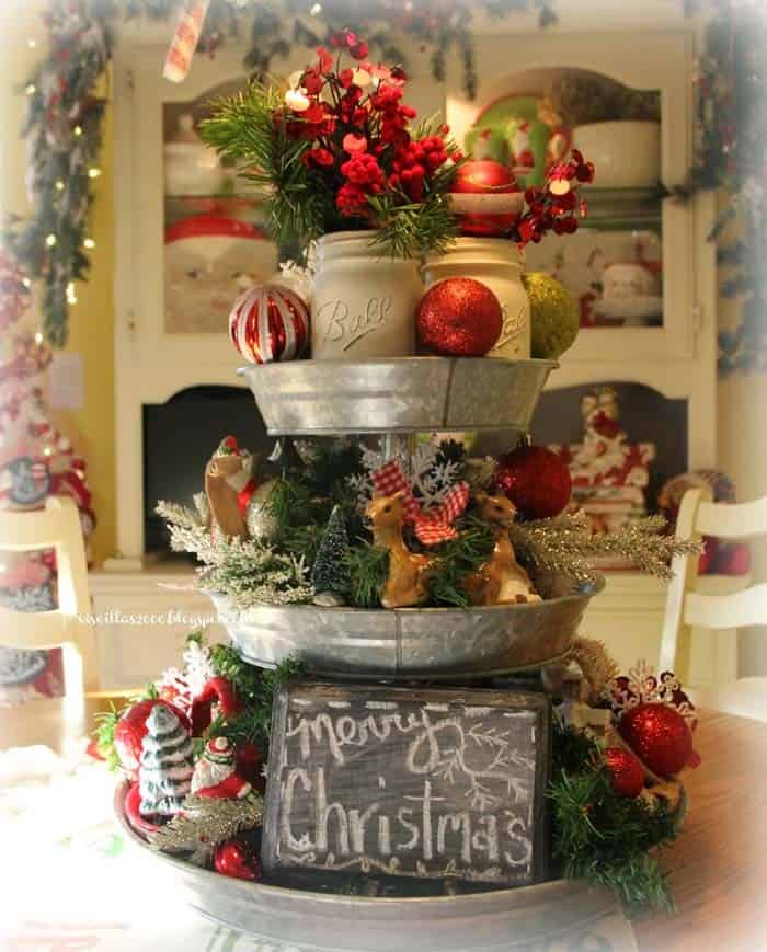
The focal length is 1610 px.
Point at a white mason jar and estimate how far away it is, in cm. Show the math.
Position in the image: (362, 299)
Edges: (352, 231), (370, 357)
Span in the image = √((370 − 352)² + (357 − 231)²) = 127 px
Physical span ≈ 9.9 cm
Distance = focal length × physical span / span in the image = 1610 × 9.9 / 127 = 125.5 cm
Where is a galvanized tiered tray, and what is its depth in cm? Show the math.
Position in the image: (414, 635)
Edges: (233, 642), (575, 629)
Span in the image = √((575 − 233)² + (642 − 629)²) = 342 px
Physical span ≈ 26.1 cm
Distance = focal length × physical span / span in the image = 1610 × 26.1 / 342 = 122.9 cm
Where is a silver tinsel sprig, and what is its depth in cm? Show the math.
Position in the image: (585, 547)
Edges: (513, 542), (699, 549)
Span in the image = √((699 − 513)² + (549 − 542)²) = 186 px
Physical span ≈ 15.7 cm
Distance = focal length × physical span / span in the image = 1610 × 15.7 / 186 = 135.9 cm
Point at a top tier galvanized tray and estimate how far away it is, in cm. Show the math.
Position in the image: (398, 394)
Edges: (255, 397), (540, 392)
Span in the image = √((540 − 255)² + (397 − 392)²) = 285 px
Physical span ≈ 21.9 cm
Distance = focal length × physical span / span in the image = 1610 × 21.9 / 285 = 123.7 cm
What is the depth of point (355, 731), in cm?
119.1
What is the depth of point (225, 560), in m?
1.286
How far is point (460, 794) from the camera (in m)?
1.180
